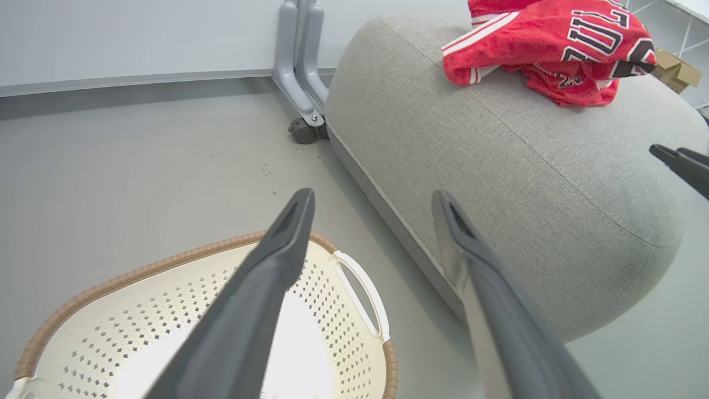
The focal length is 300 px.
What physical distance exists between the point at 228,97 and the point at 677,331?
124.5 cm

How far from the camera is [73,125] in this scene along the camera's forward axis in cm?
53.7

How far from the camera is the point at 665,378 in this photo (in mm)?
584

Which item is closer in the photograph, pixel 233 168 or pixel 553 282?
pixel 553 282

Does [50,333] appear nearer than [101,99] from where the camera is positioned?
Yes

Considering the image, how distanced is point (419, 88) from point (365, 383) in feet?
1.220

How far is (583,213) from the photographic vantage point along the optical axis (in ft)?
0.977

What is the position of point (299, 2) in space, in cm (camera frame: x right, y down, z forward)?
(-12.0, -43.2, 62.3)

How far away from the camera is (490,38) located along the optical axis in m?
0.327

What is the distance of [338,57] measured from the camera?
78.6cm

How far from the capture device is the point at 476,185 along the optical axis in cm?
35.6

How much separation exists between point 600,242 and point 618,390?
47.4cm

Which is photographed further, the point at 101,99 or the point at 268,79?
the point at 268,79

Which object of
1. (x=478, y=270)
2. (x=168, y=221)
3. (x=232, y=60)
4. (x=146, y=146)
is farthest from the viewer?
(x=232, y=60)

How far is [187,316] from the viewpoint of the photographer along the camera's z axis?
1.244ft

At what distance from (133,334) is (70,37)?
0.485m

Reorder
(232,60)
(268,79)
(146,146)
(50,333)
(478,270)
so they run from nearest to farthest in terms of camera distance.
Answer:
(478,270) → (50,333) → (146,146) → (232,60) → (268,79)

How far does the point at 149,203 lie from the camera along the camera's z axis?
0.495m

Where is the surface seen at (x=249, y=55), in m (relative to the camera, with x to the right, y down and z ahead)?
(-0.236, -0.325, 0.652)

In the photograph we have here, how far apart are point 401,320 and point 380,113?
340mm

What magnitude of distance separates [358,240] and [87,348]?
395 mm

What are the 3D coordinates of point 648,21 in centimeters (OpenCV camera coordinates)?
(251.5, -151.6, 223.4)

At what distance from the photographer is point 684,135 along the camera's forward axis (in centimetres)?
46.8
